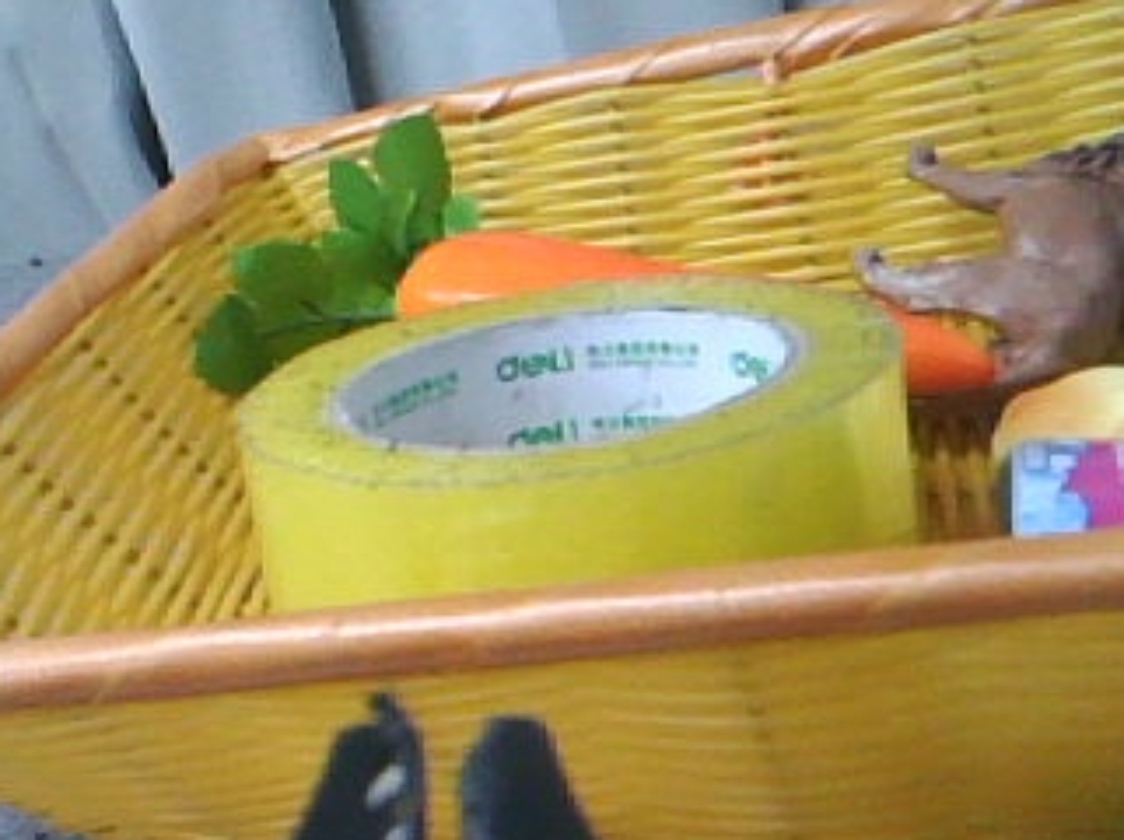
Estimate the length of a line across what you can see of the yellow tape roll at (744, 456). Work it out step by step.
True size ≈ 10.1 cm
Edge pixels: (251, 474), (901, 393)
Size in pixels = √((901 − 251)² + (474 − 393)²) = 655 px
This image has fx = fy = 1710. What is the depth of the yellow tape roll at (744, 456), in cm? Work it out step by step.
Distance from the camera = focal length × true size ÷ size in pixels = 1710 × 10.1 ÷ 655 = 26.4 cm
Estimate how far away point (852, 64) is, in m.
0.43
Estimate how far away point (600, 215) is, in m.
0.46
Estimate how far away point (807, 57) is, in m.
0.44
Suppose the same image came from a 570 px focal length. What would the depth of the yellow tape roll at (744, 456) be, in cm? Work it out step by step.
Distance from the camera = focal length × true size ÷ size in pixels = 570 × 10.1 ÷ 655 = 8.8 cm
